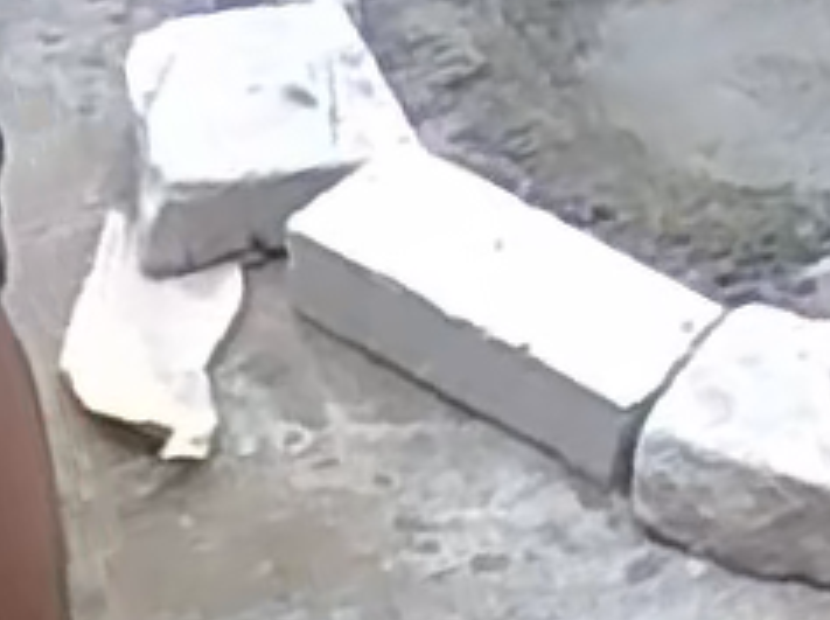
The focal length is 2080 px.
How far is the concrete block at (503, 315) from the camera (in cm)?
125.6
